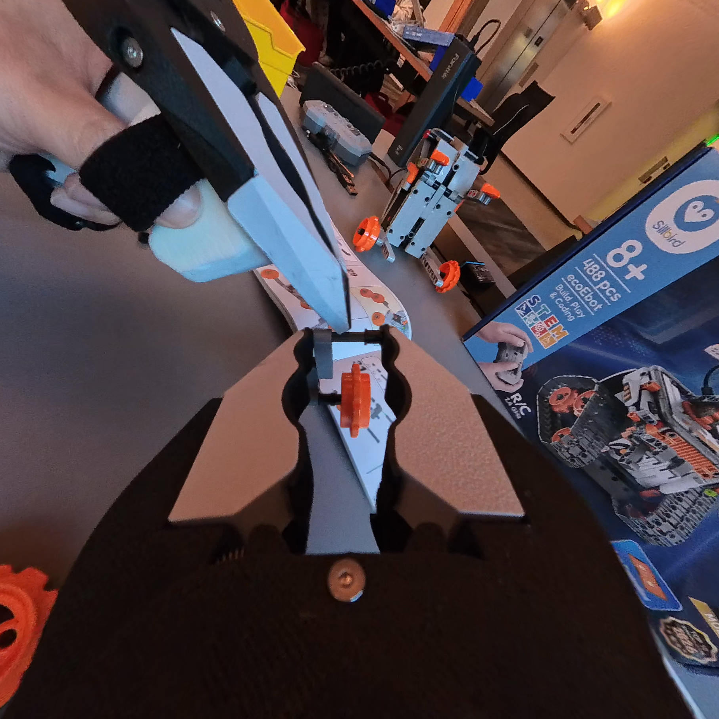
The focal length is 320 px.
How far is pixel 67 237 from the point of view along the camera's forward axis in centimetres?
18.8

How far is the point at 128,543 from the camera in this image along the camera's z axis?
0.058 metres

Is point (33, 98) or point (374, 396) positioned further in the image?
point (374, 396)

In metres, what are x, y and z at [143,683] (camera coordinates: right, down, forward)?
(-0.027, 0.041, 0.040)

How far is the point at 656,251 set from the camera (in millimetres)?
235

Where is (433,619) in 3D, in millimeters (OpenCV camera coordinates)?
(11, 37, 47)

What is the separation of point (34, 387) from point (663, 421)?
39.0 centimetres

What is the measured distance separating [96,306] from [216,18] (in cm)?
14.8

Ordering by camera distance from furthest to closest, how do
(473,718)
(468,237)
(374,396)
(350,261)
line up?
(468,237) → (350,261) → (374,396) → (473,718)

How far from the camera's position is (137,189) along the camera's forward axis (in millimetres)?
98

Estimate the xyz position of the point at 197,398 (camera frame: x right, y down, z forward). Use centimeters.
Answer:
(-9.1, 2.2, 17.8)

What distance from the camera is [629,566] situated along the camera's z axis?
27.4 centimetres

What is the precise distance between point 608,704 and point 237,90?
16.4cm

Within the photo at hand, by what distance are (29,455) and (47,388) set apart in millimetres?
31

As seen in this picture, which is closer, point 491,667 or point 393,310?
point 491,667

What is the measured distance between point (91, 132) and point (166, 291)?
0.119 meters

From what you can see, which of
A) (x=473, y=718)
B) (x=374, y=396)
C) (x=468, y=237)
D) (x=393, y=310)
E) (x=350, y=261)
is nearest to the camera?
(x=473, y=718)

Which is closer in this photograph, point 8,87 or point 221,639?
point 221,639

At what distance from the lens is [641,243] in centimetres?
24.0

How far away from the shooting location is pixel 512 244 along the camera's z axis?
3442mm

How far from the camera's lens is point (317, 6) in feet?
9.272

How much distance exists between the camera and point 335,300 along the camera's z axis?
0.410 feet
